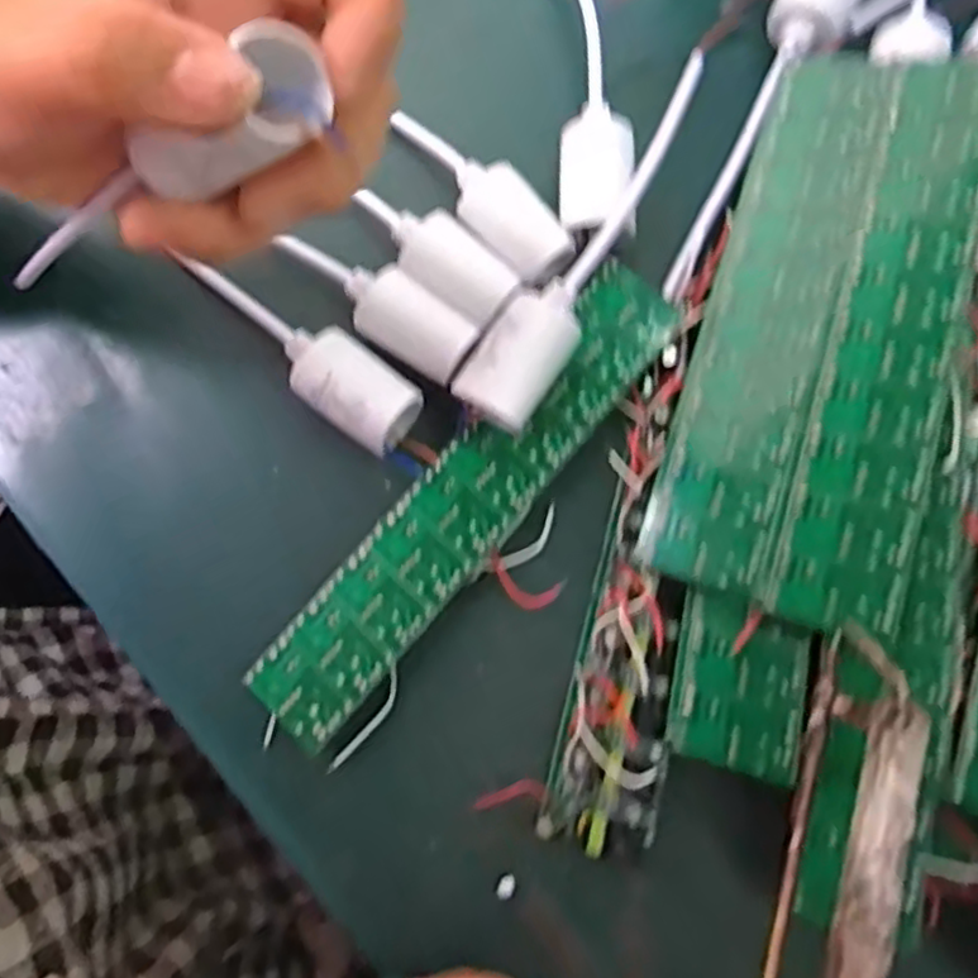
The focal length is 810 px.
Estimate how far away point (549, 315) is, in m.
0.280
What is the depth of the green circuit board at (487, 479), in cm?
28.8
